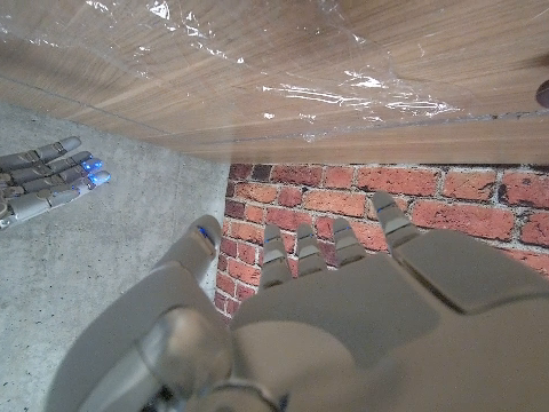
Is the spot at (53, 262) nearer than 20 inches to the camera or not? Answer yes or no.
No
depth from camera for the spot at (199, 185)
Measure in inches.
40.1 inches
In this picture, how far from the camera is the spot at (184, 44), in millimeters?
264 millimeters
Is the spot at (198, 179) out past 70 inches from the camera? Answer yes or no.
No
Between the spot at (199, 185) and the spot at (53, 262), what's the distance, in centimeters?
50.0 centimeters
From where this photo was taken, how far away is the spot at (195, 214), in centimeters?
101.2 centimeters
